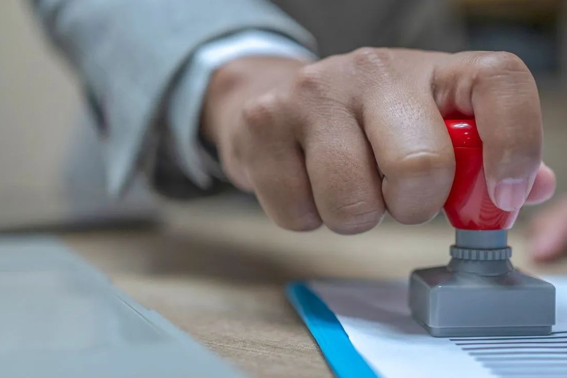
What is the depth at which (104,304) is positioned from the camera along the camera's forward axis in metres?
0.36

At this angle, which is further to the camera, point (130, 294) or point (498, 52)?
point (130, 294)

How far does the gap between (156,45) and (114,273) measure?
0.16 m

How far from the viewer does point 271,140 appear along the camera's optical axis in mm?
398

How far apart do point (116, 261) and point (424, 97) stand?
321 millimetres

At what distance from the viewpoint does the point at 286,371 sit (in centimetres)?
29

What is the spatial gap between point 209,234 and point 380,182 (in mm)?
402

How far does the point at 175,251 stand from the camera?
0.64 metres

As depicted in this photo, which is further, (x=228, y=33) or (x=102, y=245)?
(x=102, y=245)

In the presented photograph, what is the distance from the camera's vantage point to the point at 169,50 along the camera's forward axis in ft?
1.75

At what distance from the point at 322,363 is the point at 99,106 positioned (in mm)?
390

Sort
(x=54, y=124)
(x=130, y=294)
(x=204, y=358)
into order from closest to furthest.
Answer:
1. (x=204, y=358)
2. (x=130, y=294)
3. (x=54, y=124)

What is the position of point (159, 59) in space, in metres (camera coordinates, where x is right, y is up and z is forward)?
(-0.09, 0.09, 0.54)

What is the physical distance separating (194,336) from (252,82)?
0.60 ft

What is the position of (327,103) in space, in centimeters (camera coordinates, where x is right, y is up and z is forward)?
(2, 4, 37)

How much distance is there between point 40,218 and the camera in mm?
739

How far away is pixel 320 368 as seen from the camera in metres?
0.29

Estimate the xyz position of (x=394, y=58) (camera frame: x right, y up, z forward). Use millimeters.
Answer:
(56, 65, 374)

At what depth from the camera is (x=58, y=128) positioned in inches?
81.7

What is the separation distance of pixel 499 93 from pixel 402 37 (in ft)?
2.58

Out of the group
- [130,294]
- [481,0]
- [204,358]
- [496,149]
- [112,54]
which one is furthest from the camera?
[481,0]

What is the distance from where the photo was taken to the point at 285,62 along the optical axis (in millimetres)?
491

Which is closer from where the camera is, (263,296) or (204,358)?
(204,358)
